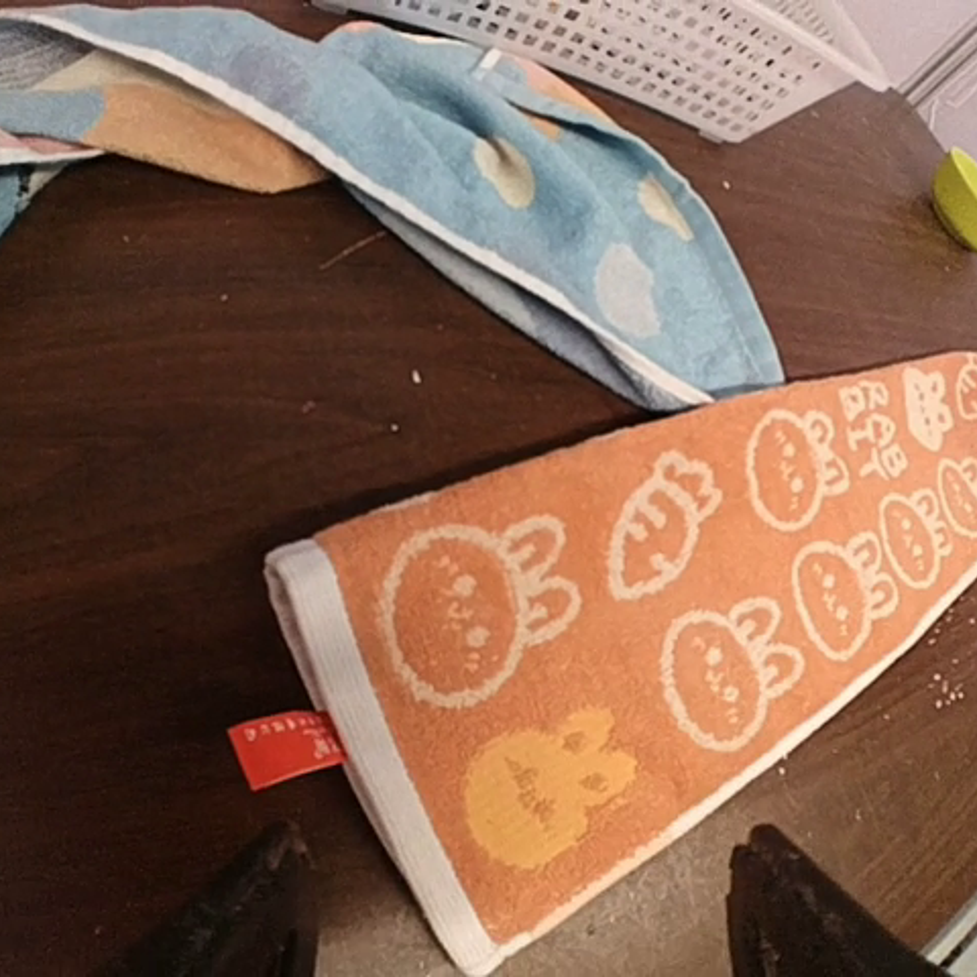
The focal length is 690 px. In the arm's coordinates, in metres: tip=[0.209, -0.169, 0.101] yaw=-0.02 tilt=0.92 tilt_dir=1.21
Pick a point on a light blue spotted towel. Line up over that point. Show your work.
Light blue spotted towel: at (536, 204)
Where the gripper would land: (398, 833)
Offset right in the picture ~ 0.037 m
Offset up in the picture ~ 0.232 m
Picture right, in the arm's axes = (cos(yaw), sin(yaw)) = (cos(-0.02), sin(-0.02)) = (1.000, -0.020)
Picture up, in the arm's axes = (-sin(yaw), cos(yaw)) = (0.020, 1.000)
Move = offset right * picture right + offset up * picture up = 0.037 * (1.000, -0.020) + 0.232 * (0.020, 1.000) = (0.042, 0.231) m
Target = tip + move = (0.209, -0.169) + (0.042, 0.231) = (0.251, 0.062) m
Distance to move = sqrt(0.042**2 + 0.231**2) = 0.235 m
Lined up already (within 0.02 m)? 0.235 >= 0.02, so no
